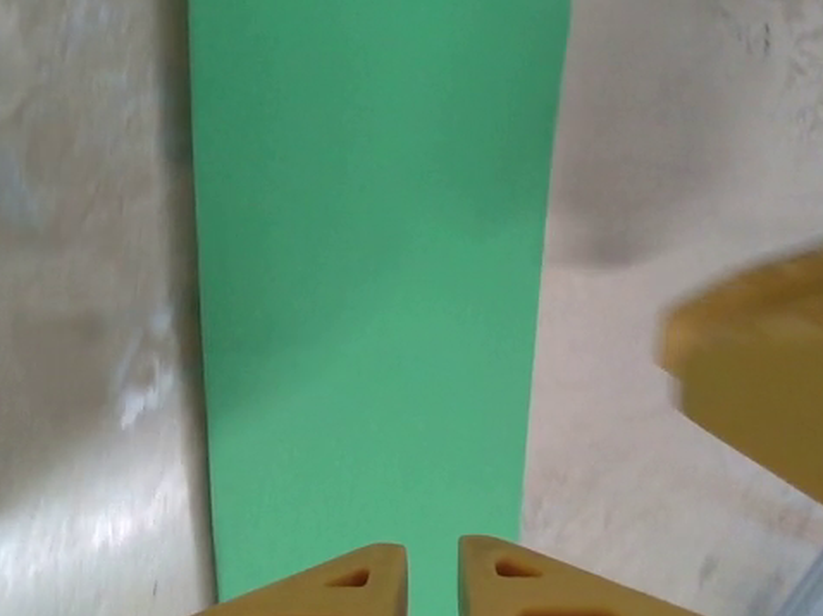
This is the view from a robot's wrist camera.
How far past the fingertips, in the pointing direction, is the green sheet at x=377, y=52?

Looks like 62 millimeters.

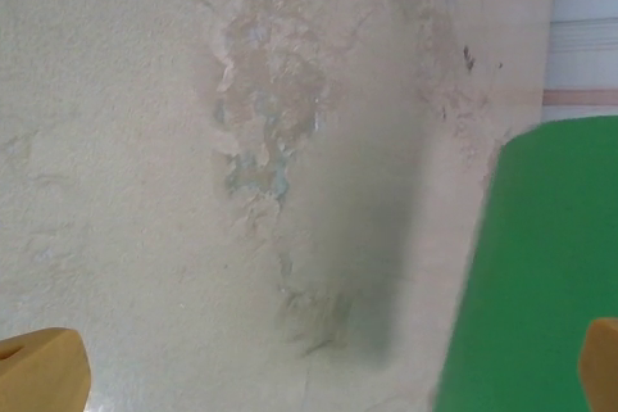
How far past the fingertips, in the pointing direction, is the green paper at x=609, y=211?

Looks like 115 millimeters.

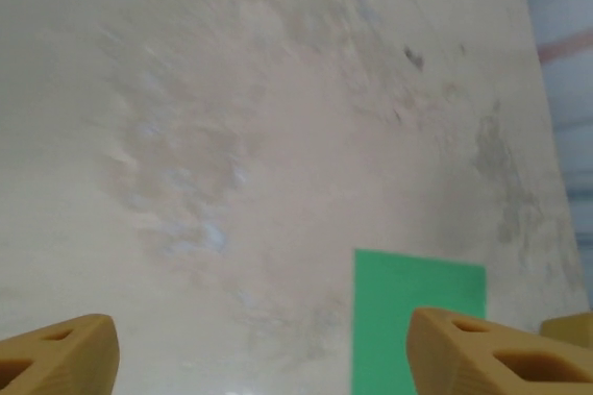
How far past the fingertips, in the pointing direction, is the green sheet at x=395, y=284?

Looks like 196 millimeters.

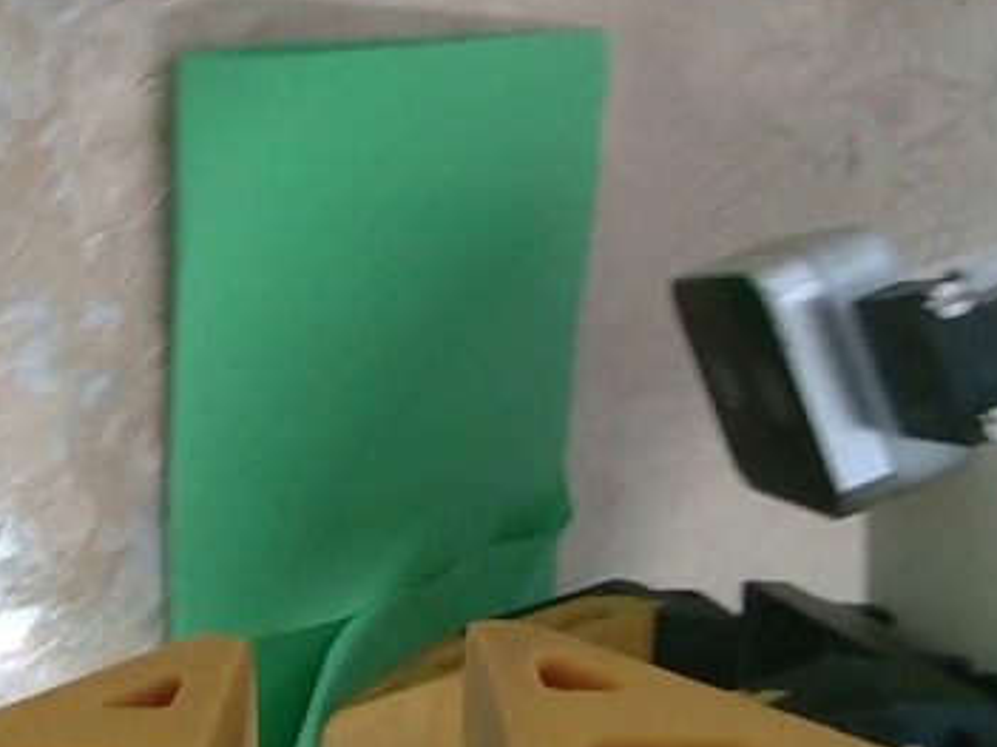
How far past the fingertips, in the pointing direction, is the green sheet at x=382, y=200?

Looks like 94 millimeters.

